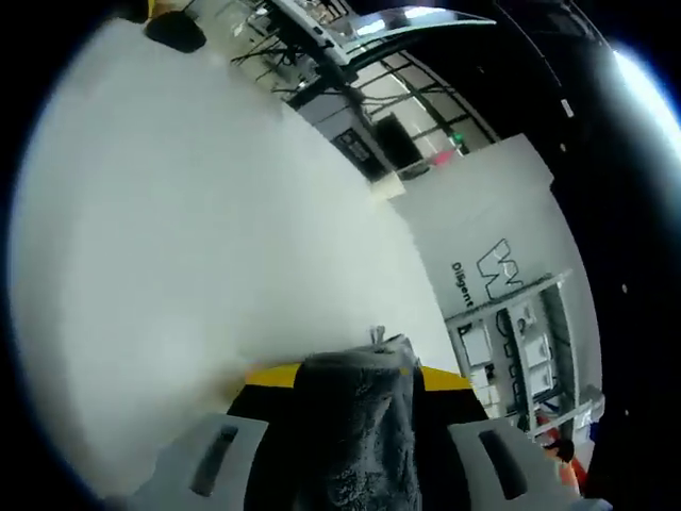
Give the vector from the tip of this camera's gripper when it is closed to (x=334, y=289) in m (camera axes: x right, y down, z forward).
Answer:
(-0.029, -0.031, 0.100)

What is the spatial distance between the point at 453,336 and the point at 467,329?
26.0 centimetres

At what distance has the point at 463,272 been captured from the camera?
2.351m

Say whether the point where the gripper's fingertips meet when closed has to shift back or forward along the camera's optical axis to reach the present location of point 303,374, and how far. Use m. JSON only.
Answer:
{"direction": "back", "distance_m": 0.035}

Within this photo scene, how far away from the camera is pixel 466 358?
1.929 meters

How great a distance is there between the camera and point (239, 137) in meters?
0.179

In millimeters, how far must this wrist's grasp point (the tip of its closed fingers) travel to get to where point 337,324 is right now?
82

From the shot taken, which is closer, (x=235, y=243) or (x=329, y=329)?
(x=235, y=243)

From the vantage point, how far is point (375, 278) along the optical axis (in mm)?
345

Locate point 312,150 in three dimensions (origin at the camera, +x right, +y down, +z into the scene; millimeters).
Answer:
(-66, -191, 338)

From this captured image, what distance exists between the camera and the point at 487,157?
2064 millimetres

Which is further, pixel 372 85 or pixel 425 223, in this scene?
pixel 372 85

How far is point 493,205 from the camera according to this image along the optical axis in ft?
6.992

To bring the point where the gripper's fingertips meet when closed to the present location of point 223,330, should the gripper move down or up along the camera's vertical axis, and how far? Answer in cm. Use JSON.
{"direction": "up", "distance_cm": 2.0}

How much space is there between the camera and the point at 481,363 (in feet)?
6.206

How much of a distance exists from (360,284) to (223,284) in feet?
0.622

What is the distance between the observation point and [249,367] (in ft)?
0.356

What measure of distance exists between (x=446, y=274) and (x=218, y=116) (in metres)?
2.602

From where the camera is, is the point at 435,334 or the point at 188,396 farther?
the point at 435,334

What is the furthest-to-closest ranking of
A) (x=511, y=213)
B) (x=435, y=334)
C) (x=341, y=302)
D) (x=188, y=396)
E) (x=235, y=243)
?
(x=511, y=213)
(x=435, y=334)
(x=341, y=302)
(x=235, y=243)
(x=188, y=396)

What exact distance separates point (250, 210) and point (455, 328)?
81.26 inches

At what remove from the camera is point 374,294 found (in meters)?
0.314

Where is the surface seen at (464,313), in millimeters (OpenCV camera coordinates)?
(1289, 555, 2313)

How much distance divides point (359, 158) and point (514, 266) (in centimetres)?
210.0

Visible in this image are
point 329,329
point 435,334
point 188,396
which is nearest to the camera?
point 188,396

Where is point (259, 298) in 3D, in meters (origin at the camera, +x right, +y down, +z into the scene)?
(-0.061, 0.022, 0.138)

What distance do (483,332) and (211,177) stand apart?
7.672 feet
